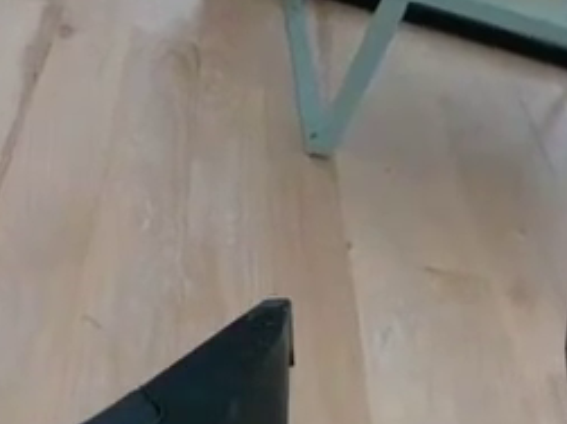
Operator: 870 mm — is the spot at x=529, y=289 closer than that to the camera? Yes or no?
Robot: Yes.
Operator: Say the depth of the spot at x=21, y=59.
Robot: Roughly 453 mm.
Operator: Quick sanity check: the spot at x=461, y=312 more than 320 mm out from the camera? Yes or no?
Robot: Yes.
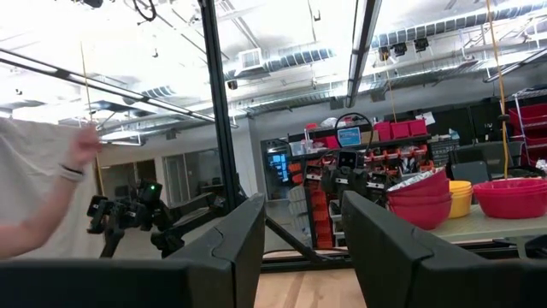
Operator: 8500 mm — is the spot at x=325, y=63 closer than that to the camera? Yes or no?
Robot: Yes.
Operator: Say the depth of the spot at x=447, y=83.
Robot: Roughly 4204 mm.
Operator: Quick sanity check: the spot at x=361, y=33 more than 1800 mm out from the camera? Yes or no?
Robot: Yes.
